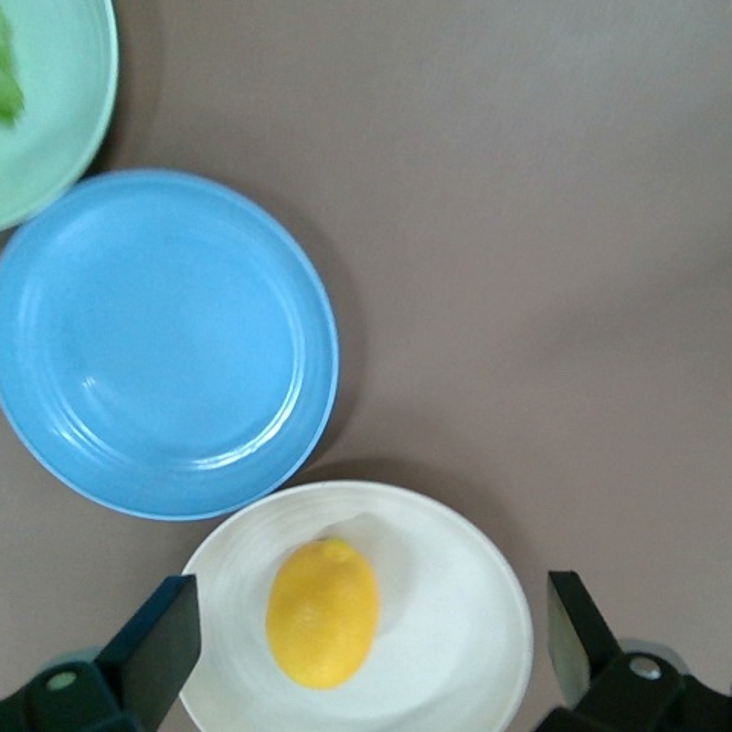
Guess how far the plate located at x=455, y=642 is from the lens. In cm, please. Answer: Approximately 37 cm.
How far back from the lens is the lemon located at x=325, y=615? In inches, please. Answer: It's about 12 in away.
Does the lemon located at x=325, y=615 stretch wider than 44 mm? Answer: Yes.
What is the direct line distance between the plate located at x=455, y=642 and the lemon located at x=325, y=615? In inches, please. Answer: Looks like 4 in.
